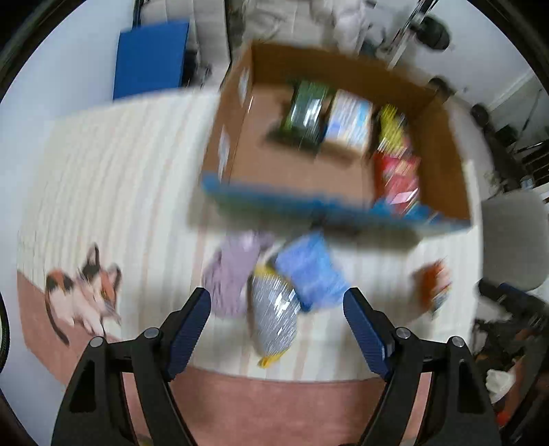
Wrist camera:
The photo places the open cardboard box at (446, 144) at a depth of 0.222m.
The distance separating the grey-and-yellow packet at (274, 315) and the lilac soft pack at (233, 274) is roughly 0.068m.
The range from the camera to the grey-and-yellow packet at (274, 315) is 0.233m.
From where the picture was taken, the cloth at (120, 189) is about 0.268m away.
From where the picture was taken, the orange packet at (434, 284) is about 0.246m away.
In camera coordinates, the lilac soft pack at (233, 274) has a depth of 0.242m.
